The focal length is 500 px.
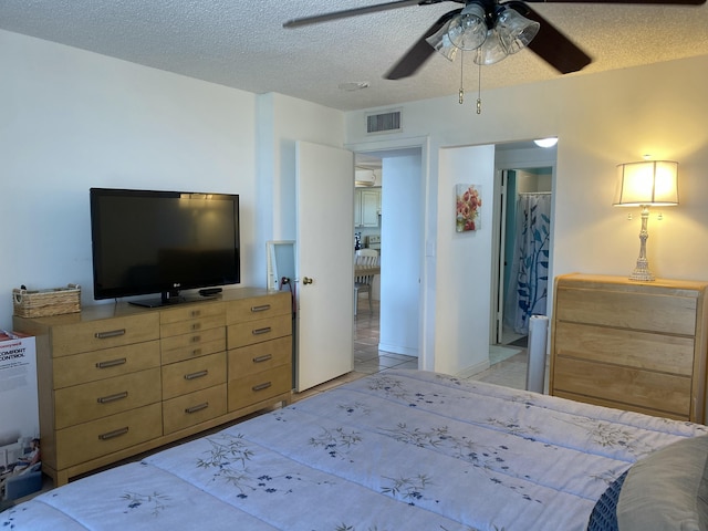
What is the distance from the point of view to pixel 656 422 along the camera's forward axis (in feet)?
5.95

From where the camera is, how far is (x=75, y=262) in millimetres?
3049

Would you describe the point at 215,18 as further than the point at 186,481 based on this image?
Yes

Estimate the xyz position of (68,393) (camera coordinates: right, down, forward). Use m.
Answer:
(-1.44, 0.65, 2.52)

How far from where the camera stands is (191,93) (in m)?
3.60

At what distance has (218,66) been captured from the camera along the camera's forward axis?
3.31m

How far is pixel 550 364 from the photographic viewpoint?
322 cm

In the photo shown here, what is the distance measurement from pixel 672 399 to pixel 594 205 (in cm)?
132

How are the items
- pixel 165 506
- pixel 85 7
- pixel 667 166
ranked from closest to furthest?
pixel 165 506 → pixel 85 7 → pixel 667 166

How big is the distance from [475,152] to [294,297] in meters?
2.13

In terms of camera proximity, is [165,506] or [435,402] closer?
[165,506]

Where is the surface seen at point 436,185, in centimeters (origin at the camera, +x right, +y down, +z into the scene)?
(69, -67, 416)

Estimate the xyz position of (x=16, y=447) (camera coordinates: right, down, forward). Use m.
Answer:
(-1.75, 0.94, 2.59)

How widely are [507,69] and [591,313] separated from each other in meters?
1.65

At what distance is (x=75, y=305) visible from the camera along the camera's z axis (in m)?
2.81

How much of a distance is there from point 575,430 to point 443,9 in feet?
6.53

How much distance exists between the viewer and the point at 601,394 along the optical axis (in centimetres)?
302

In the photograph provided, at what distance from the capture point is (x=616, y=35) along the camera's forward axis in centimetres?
267

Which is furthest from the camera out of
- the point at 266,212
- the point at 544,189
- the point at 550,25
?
the point at 544,189

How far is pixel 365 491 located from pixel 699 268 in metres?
2.73

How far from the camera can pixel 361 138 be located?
15.0ft

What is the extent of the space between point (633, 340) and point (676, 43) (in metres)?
1.68
